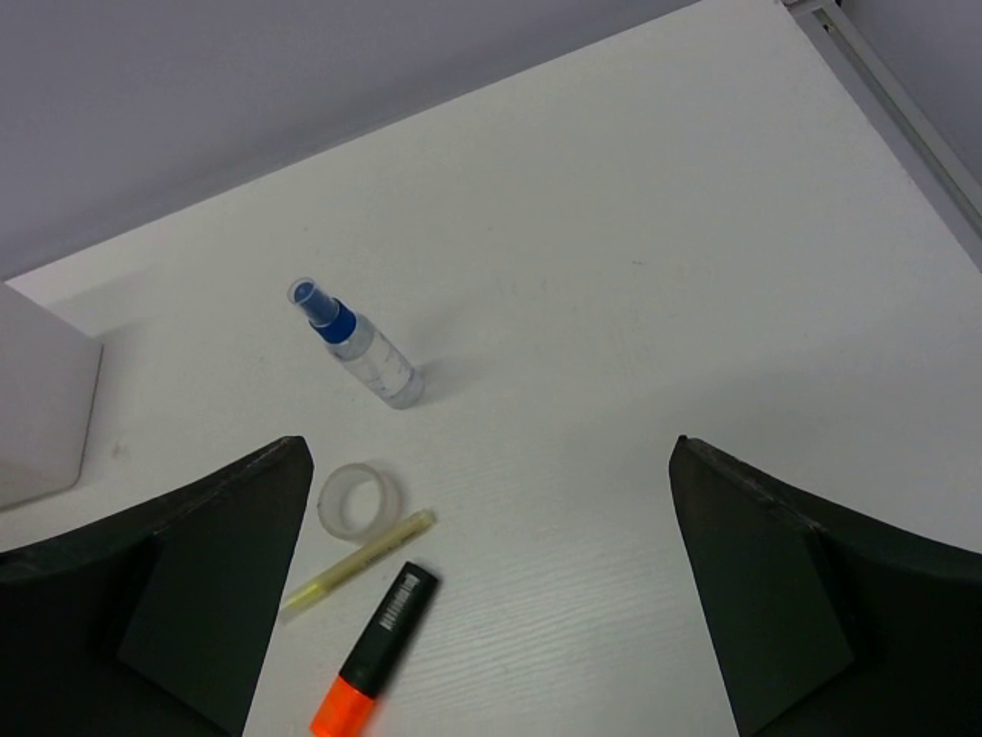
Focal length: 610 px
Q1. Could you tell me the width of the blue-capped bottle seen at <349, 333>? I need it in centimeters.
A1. roughly 2.9 cm

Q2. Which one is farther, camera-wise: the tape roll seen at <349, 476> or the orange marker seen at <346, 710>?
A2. the tape roll

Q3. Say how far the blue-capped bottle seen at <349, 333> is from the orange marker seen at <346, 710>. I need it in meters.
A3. roughly 0.209 m

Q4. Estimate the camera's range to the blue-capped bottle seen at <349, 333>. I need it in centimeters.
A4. roughly 34.8 cm

